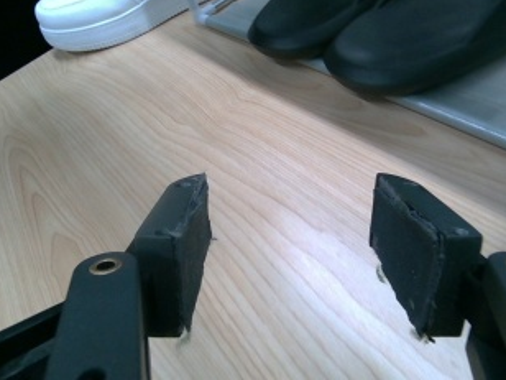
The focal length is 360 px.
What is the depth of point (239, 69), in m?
0.330
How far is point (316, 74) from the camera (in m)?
0.296
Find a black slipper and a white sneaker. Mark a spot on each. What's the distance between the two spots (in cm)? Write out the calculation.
Black slipper: at (446, 28), depth ≈ 23.1 cm
White sneaker: at (92, 17), depth ≈ 40.7 cm
Gap in the image plane ≈ 32.6 cm
Depth gap = 40.7 - 23.1 = 17.6 cm
Total distance = sqrt(gap in the image plane^2 + depth gap^2) = sqrt(32.6^2 + 17.6^2) = 37.0 cm
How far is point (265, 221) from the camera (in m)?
0.220
